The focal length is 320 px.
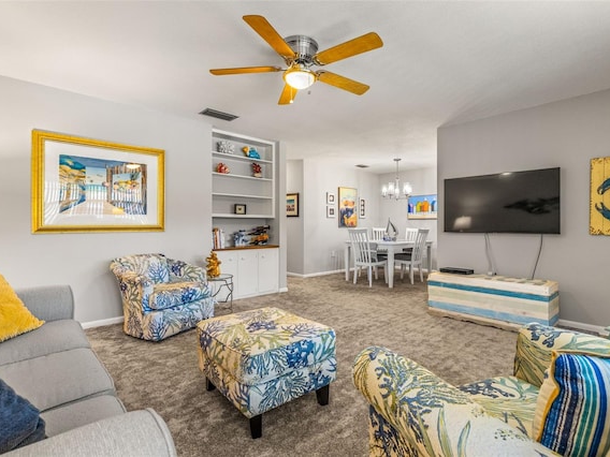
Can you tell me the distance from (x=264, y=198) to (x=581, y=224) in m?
4.11

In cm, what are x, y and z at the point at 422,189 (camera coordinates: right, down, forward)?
(276, -92, 741)

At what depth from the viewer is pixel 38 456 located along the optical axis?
59 centimetres

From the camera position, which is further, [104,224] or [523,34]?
[104,224]

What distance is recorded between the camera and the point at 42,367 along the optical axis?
57.7 inches

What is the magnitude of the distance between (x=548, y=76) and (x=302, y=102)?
2.37 meters

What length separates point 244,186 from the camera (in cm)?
525

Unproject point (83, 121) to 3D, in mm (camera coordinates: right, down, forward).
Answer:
(-2315, -1121, 3498)

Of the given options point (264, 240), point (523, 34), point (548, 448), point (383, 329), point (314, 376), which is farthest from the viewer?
point (264, 240)

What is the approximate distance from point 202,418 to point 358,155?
208 inches

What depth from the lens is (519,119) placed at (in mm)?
3707

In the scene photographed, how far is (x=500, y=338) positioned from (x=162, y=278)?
3.51 meters

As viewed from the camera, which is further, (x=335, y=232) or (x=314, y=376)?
(x=335, y=232)

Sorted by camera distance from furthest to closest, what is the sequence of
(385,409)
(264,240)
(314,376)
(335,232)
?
1. (335,232)
2. (264,240)
3. (314,376)
4. (385,409)

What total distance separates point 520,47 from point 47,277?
4674 millimetres

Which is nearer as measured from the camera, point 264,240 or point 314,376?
point 314,376

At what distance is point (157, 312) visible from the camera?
3006 mm

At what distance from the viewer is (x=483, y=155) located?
4.02 meters

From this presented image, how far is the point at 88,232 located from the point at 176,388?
7.37 ft

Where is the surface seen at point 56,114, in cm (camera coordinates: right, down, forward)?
(-248, -114, 335)

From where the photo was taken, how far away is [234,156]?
477 centimetres

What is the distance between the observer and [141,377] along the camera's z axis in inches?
91.9

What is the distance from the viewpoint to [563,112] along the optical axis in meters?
3.38
